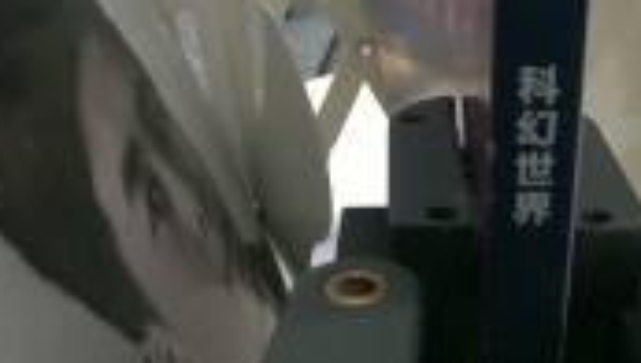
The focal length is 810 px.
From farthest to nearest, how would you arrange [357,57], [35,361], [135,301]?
[357,57], [135,301], [35,361]

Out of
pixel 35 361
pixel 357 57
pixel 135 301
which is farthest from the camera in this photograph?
pixel 357 57

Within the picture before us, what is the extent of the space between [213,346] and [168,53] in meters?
0.112

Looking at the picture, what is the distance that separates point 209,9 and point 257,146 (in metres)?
0.055

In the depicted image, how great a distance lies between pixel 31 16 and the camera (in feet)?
0.641

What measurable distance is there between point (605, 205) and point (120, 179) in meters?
0.142

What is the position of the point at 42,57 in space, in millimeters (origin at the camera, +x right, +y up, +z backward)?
(-62, 28, -192)

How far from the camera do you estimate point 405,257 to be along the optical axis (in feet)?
0.280

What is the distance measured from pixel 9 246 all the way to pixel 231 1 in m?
0.168

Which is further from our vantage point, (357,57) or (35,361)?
(357,57)

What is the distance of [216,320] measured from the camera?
0.223 metres

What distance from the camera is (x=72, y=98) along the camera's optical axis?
0.644 ft

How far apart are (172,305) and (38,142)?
51 millimetres

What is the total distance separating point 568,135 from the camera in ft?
0.213

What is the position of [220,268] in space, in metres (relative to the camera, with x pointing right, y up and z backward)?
(-0.028, -0.025, -0.241)

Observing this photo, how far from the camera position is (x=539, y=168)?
67mm

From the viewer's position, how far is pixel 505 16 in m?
0.062

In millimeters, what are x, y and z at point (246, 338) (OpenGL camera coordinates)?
(-21, -46, -240)

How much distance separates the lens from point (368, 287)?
0.079 meters

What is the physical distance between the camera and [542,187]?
0.221 ft

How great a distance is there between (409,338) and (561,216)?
17mm

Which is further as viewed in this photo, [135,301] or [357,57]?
[357,57]
